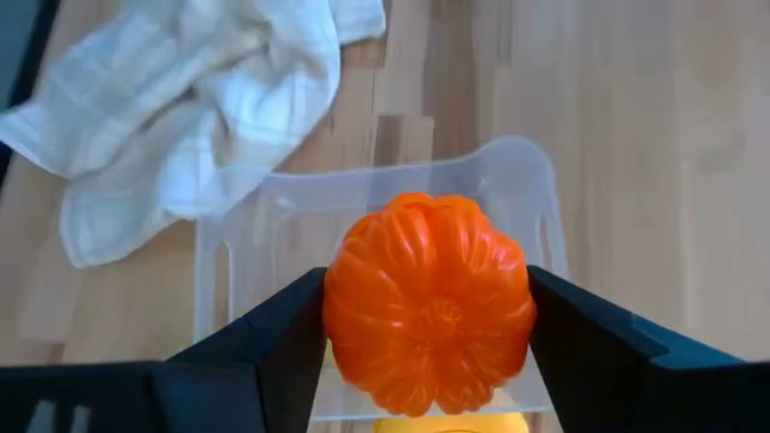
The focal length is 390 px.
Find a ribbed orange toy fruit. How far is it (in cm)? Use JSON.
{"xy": [428, 315], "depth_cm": 8.7}
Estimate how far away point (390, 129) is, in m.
0.31
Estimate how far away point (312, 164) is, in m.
0.31
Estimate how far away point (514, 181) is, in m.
0.29
